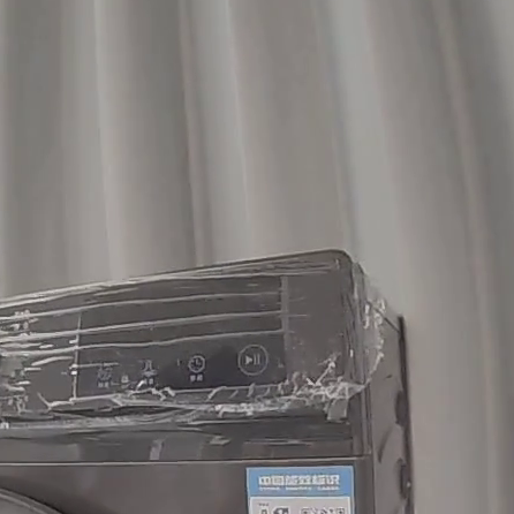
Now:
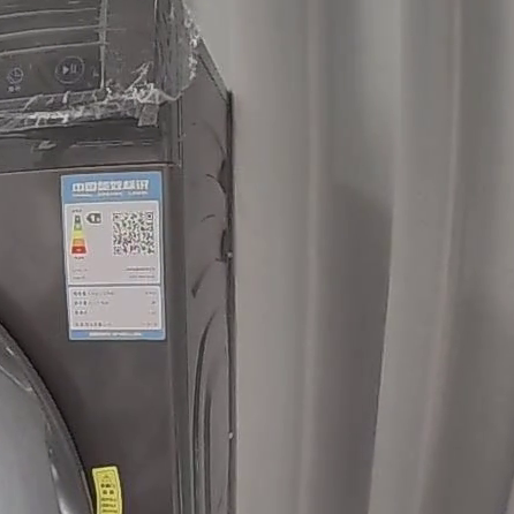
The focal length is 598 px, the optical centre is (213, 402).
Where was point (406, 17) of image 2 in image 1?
out of view
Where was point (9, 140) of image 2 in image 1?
[192, 430]
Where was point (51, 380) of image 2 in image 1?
out of view
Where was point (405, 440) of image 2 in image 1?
out of view
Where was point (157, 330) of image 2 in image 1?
out of view
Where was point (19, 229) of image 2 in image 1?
out of view
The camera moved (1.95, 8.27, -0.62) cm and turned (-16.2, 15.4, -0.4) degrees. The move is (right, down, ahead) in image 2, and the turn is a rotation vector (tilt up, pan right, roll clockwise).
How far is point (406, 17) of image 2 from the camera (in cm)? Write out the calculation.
Match in image 1: out of view, so can't triangulate
Depth by eye ≈ 65.6 cm
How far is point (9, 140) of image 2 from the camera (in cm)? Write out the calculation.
Match in image 1: (192, 430)
Lens distortion: too large to triangulate
Depth by eye ≈ 36.0 cm
